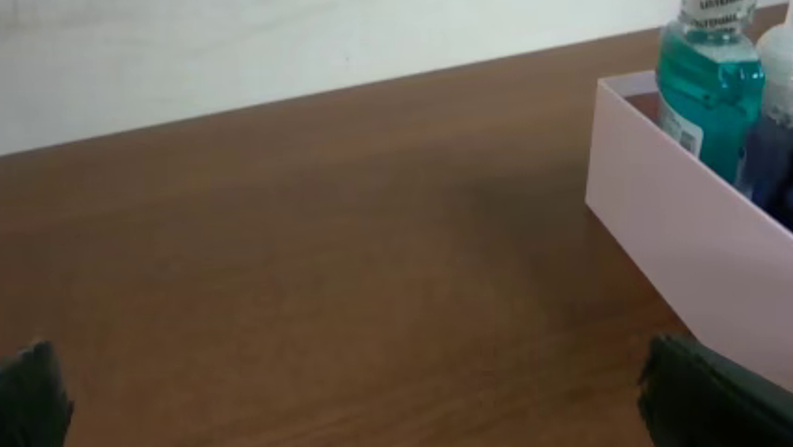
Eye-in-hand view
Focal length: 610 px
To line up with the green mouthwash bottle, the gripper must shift right.
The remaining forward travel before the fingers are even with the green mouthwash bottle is 21 centimeters.
